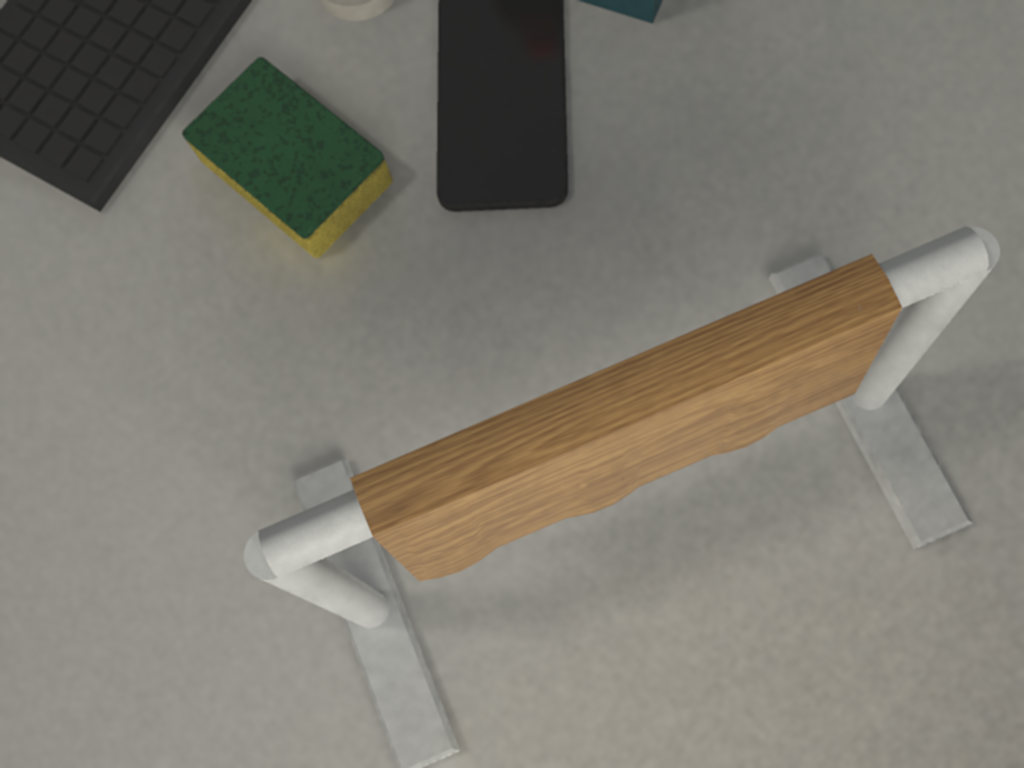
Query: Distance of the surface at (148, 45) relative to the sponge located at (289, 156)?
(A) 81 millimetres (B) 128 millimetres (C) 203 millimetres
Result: B
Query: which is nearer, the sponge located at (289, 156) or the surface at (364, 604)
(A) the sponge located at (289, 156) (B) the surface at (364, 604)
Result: B
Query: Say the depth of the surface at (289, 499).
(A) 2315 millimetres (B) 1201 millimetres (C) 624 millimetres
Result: C
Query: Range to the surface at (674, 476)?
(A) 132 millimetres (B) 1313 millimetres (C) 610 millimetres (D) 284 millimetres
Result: C
